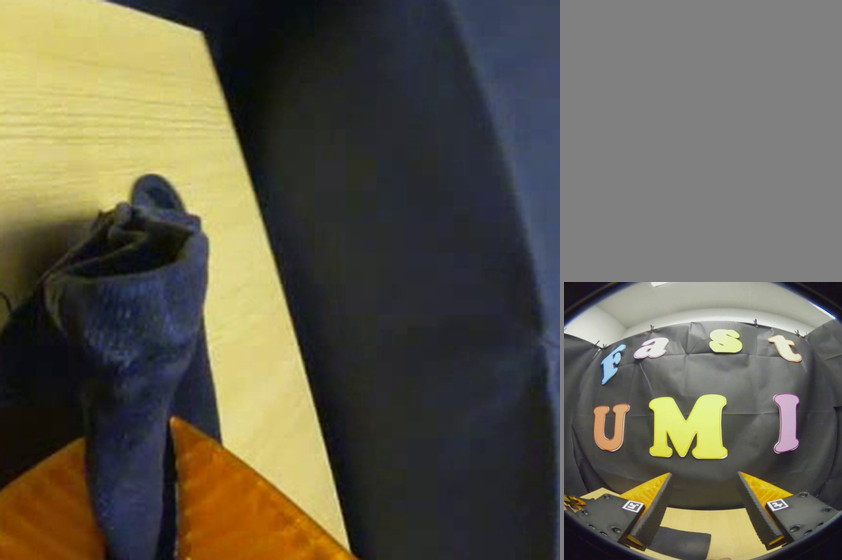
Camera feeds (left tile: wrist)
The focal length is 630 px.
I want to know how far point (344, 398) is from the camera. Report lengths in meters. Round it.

Approximately 0.48m.

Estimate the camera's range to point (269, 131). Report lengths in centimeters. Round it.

Roughly 46cm.

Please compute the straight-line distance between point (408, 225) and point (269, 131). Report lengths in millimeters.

135mm

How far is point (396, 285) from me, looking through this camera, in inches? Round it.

17in or so.

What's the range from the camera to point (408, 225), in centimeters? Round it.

43cm.

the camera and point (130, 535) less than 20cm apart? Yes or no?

Yes

